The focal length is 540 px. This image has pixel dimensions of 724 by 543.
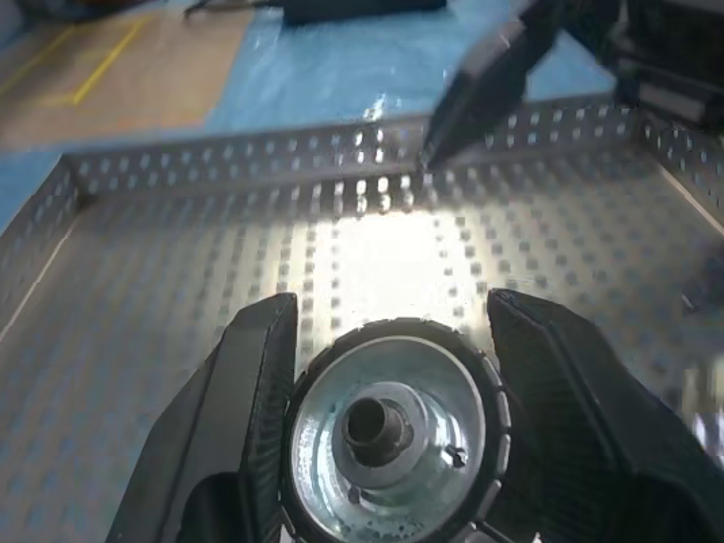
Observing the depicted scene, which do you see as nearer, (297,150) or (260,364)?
(260,364)

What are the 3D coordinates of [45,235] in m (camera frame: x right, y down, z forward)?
(-0.205, -0.023, 0.332)

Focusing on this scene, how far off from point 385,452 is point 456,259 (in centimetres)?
22.0

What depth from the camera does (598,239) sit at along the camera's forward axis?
0.293 m

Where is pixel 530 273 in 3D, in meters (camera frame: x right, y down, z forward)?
(0.086, 0.001, 0.279)

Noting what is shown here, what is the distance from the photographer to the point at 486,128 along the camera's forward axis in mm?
191

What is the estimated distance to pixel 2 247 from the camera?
0.296m

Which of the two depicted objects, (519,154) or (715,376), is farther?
(519,154)

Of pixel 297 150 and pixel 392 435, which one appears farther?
pixel 297 150

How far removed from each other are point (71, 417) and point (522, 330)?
22.4 cm

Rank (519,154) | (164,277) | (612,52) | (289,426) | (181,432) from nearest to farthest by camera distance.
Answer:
(181,432)
(289,426)
(612,52)
(164,277)
(519,154)

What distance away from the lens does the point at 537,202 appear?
32.3cm

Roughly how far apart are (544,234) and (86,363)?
252 mm

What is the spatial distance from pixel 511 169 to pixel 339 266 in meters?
0.138

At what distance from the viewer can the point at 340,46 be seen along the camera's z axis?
0.586 m

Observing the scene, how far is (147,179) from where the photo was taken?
0.378 metres

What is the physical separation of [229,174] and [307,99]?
0.137 metres

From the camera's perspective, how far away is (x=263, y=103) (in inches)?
18.87

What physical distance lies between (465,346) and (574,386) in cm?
2.0

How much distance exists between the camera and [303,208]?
34.6 cm

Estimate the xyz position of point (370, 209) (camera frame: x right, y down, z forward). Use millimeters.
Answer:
(5, -39, 337)

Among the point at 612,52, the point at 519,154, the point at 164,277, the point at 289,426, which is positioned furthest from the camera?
the point at 519,154

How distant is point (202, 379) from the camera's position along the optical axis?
0.074 metres
